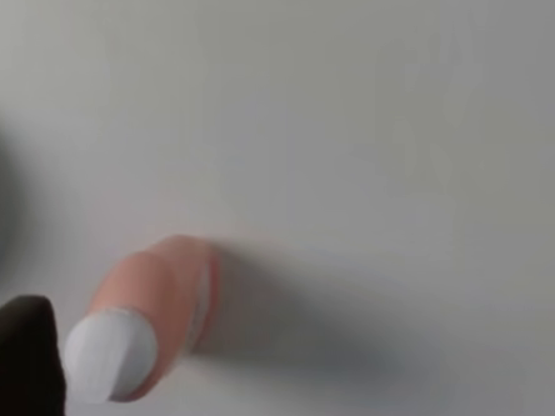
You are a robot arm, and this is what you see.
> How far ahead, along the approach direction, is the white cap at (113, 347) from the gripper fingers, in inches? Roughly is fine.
4 inches forward.
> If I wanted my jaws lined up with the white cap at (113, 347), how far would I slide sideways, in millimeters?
My estimate is 70 millimeters to the left.
